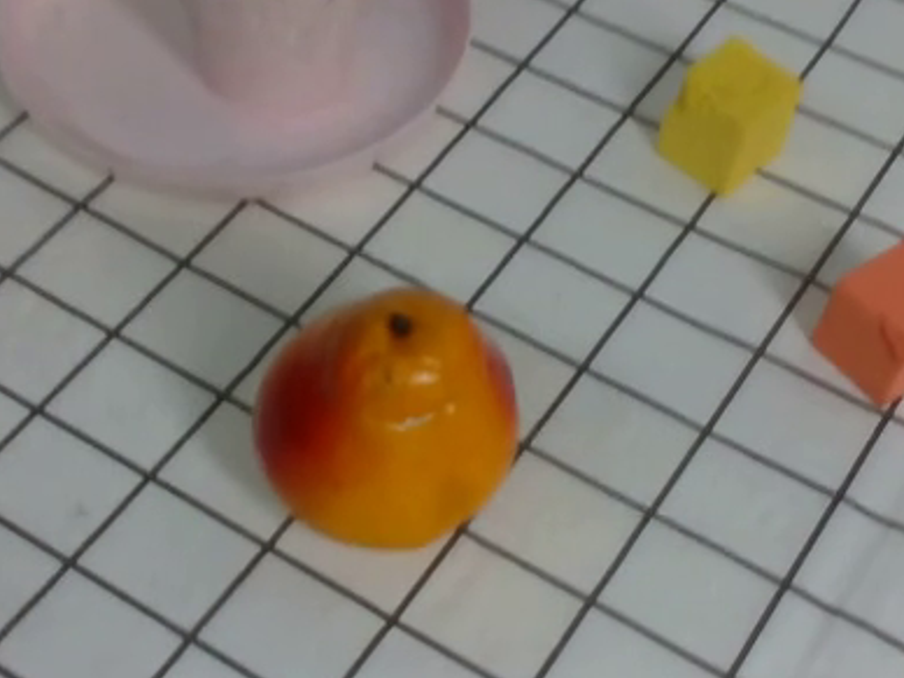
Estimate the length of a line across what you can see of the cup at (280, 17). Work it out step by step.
Actual size ≈ 6.3 cm
Opposite edges: (189, 17), (359, 17)
Size in pixels = 359 - 189 = 170 px
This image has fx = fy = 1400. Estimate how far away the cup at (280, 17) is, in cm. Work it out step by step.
Distance from the camera = focal length * actual size / size in pixels = 1400 * 6.3 / 170 = 51.9 cm
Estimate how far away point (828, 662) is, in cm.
44.2
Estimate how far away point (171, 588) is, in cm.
45.0
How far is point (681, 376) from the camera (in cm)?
49.7
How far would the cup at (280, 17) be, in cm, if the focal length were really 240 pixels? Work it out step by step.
Distance from the camera = focal length * actual size / size in pixels = 240 * 6.3 / 170 = 8.9 cm
